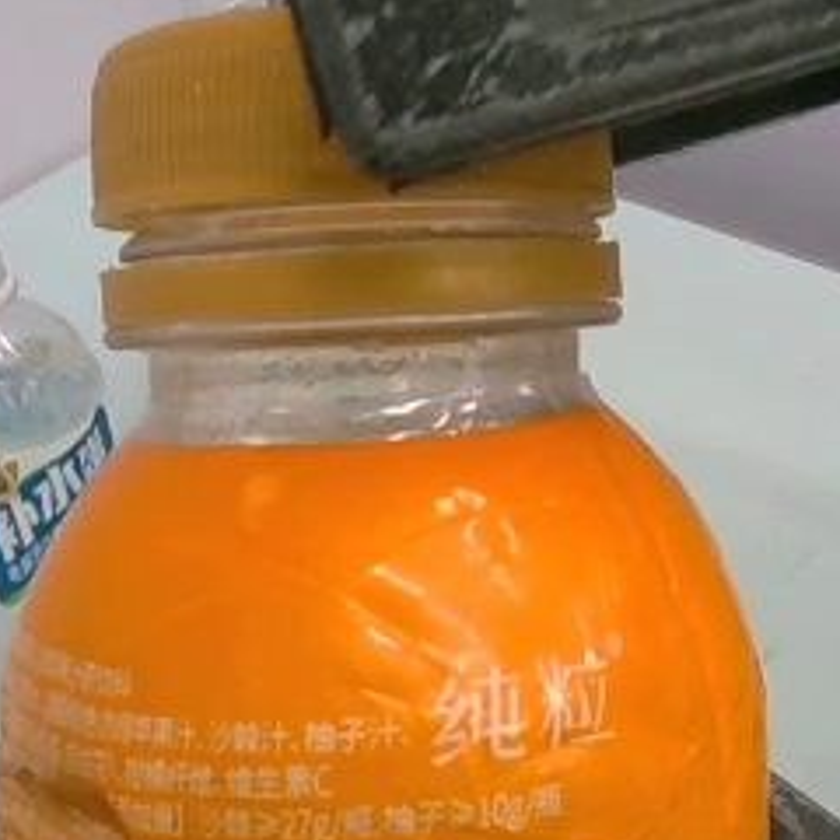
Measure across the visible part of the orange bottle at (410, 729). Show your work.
True size ≈ 6.1 cm
Edge pixels: (5, 729), (761, 729)
Size in the image = 761 - 5 = 756 px
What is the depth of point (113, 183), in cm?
10.4
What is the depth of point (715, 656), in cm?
10.8
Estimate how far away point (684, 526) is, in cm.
11.2
